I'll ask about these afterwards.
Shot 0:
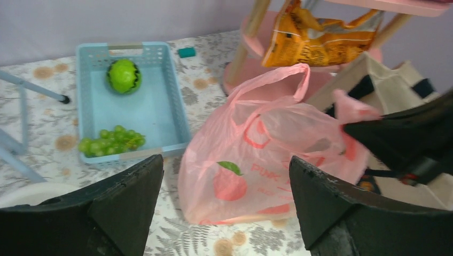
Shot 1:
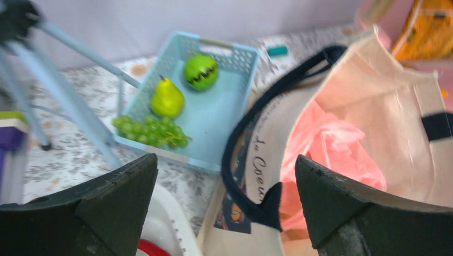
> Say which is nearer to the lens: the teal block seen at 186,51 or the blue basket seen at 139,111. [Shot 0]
The blue basket.
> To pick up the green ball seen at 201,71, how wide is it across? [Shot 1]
Just about 7.8 centimeters.
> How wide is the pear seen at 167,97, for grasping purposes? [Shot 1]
I'd put it at 6.6 centimeters.
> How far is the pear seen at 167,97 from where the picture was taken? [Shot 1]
Somewhere near 45.6 centimeters.
